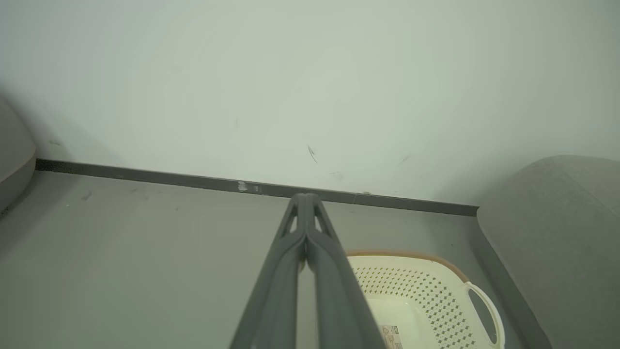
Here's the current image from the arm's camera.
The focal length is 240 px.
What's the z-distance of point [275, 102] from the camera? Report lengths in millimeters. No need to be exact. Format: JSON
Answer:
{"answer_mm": 536}
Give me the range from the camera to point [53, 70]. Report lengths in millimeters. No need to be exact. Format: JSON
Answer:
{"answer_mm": 488}
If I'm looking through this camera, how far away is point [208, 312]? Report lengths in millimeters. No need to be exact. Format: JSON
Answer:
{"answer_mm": 441}
